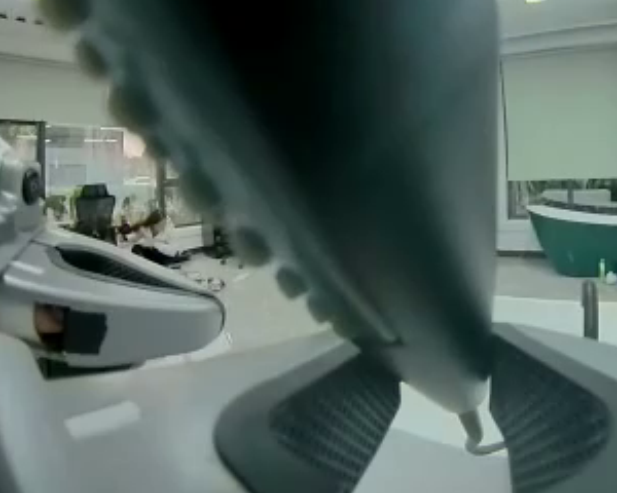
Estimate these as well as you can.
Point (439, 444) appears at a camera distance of 55.7 cm.
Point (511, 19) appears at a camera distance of 223.7 cm.
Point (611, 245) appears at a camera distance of 177.2 cm.
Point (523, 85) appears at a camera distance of 256.8 cm.
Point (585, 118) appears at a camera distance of 216.4 cm.
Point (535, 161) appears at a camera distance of 269.7 cm.
